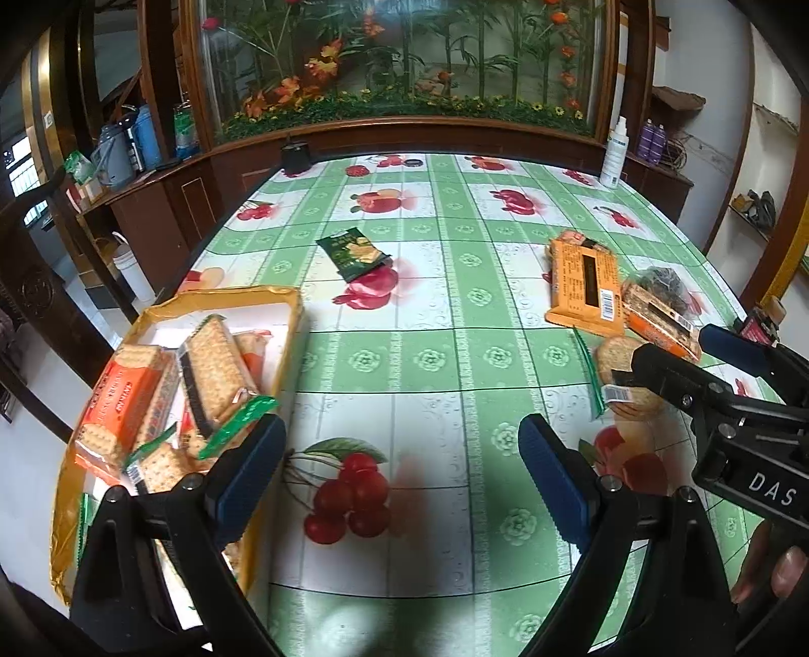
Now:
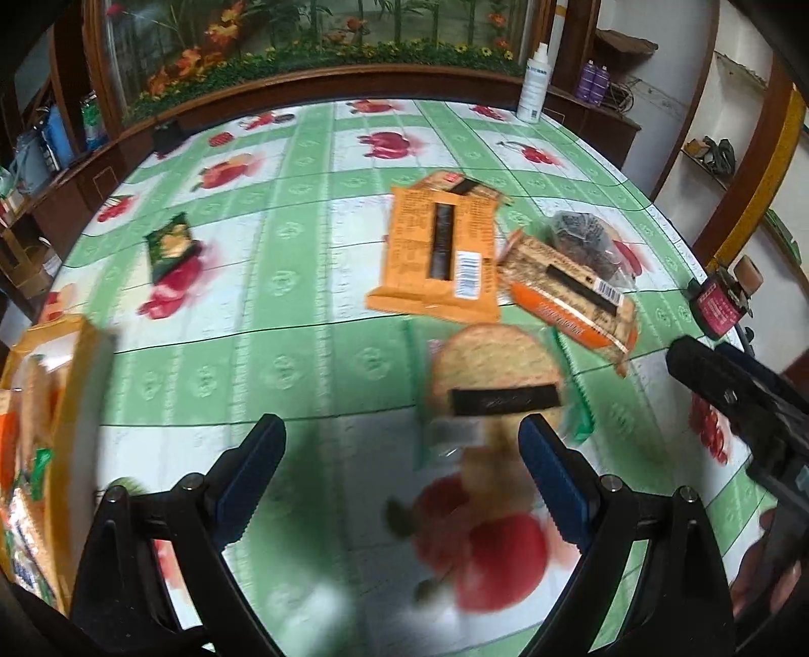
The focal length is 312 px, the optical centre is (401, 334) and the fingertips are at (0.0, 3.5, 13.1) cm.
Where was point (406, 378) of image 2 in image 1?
[578, 366]
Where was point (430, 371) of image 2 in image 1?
[593, 361]
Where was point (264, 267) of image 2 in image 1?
[460, 284]
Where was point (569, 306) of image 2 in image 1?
[663, 329]
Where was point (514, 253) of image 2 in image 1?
[628, 293]
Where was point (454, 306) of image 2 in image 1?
[599, 324]
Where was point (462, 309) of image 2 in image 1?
[604, 326]
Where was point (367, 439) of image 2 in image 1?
[561, 402]
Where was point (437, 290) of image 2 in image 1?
[591, 313]
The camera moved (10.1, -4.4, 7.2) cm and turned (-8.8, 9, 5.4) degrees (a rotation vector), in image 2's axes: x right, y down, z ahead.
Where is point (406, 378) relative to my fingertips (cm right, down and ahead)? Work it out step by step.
Match in image 1: (578, 366)
Lens distortion: too large to triangulate
Depth by eye ≈ 16.4 cm
Right of the camera = (x − centre x) × depth ÷ focal length = (406 − 401) × 16.4 ÷ 312 = 0.3 cm
Down from the camera = (y − centre y) × depth ÷ focal length = (378 − 334) × 16.4 ÷ 312 = 2.3 cm
From the fingertips = (right, down, depth) − fingertips = (0.3, 2.3, 16.4) − (0.0, 3.5, 13.1) = (0.3, -1.2, 3.3) cm
Would closing now pinch that exact spot? no
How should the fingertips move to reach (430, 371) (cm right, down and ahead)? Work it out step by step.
Match in image 1: (593, 361)
Lens distortion: too large to triangulate
Depth by eye ≈ 15.4 cm
Right of the camera = (x − centre x) × depth ÷ focal length = (430 − 401) × 15.4 ÷ 312 = 1.4 cm
Down from the camera = (y − centre y) × depth ÷ focal length = (371 − 334) × 15.4 ÷ 312 = 1.8 cm
From the fingertips = (right, down, depth) − fingertips = (1.4, 1.8, 15.4) − (0.0, 3.5, 13.1) = (1.4, -1.7, 2.3) cm
Would closing now pinch that exact spot? no
